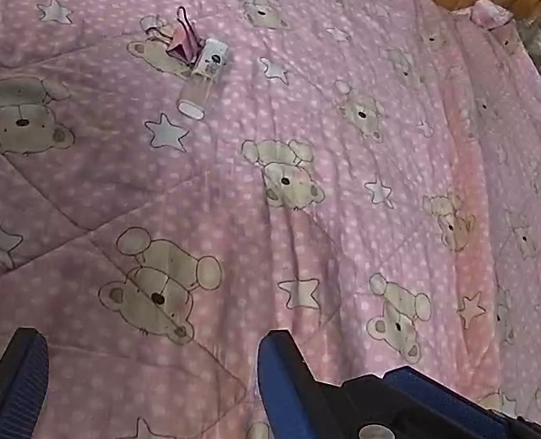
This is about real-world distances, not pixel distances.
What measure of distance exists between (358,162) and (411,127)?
0.358ft

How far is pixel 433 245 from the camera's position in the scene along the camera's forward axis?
393 millimetres

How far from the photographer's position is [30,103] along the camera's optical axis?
10.43 inches

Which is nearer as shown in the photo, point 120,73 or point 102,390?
point 102,390

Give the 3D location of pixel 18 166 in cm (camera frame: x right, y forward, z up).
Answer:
(-13.5, 24.3, 2.9)

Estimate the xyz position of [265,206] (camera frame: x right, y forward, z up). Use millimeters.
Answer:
(-3, 317, 8)

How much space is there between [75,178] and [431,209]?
296mm

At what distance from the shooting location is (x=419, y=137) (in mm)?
459

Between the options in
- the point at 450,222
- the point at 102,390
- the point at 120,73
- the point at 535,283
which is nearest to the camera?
the point at 102,390

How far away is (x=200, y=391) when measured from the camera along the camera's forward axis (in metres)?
0.239

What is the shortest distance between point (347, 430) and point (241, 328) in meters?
0.187

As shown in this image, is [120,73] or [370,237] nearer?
[120,73]

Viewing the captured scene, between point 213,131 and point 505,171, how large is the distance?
0.375 metres

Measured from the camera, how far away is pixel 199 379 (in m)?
0.242

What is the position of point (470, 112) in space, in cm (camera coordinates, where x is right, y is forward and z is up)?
(22.2, 50.2, 11.2)

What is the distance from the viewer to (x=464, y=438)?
0.402ft

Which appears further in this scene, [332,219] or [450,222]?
[450,222]

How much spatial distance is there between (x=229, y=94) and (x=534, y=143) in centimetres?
45.5

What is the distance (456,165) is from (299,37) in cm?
19.5

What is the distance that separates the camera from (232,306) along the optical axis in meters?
0.273

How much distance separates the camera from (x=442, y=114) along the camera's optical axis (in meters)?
0.512

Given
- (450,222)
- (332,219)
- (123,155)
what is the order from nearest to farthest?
1. (123,155)
2. (332,219)
3. (450,222)

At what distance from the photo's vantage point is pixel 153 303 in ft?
0.819
